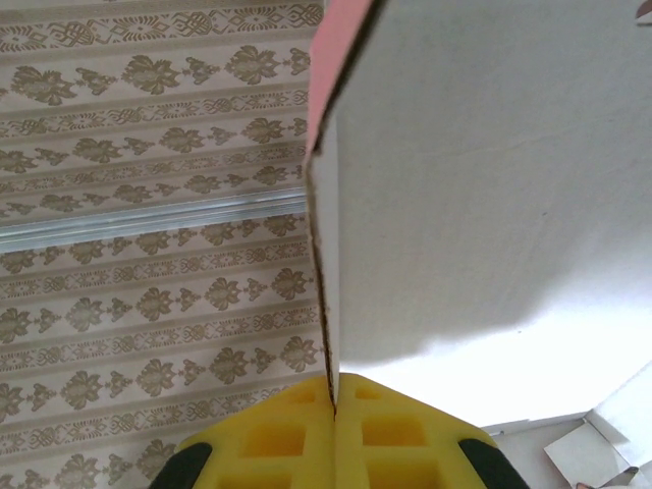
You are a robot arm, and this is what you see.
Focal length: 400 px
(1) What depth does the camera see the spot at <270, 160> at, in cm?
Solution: Its depth is about 75.1 cm.
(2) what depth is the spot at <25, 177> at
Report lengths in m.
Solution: I'd say 0.669 m.
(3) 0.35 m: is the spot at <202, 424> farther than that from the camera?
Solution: Yep.
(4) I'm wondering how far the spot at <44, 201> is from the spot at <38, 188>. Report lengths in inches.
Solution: My estimate is 1.8 in.
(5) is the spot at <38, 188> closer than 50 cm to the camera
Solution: Nope.
